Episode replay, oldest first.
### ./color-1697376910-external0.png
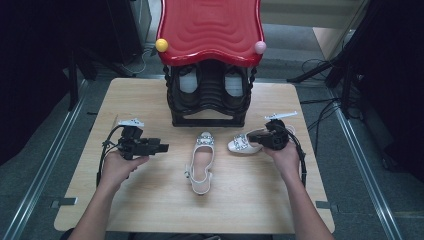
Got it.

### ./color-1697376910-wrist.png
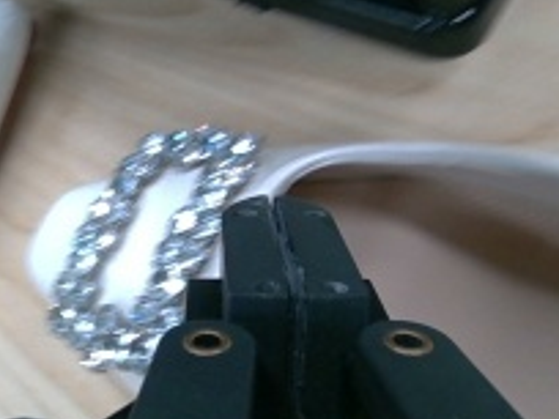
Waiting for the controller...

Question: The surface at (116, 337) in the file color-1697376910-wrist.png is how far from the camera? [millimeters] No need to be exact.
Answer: 150 mm

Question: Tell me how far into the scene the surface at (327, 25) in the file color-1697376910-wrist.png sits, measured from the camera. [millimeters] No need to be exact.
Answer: 183 mm

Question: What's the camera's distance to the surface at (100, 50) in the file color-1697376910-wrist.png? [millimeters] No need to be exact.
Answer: 206 mm

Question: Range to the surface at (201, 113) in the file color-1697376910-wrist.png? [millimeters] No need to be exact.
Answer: 183 mm

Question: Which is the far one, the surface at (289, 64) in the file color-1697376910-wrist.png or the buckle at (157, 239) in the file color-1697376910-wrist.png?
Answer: the surface at (289, 64) in the file color-1697376910-wrist.png

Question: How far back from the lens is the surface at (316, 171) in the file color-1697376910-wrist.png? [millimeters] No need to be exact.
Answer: 159 mm

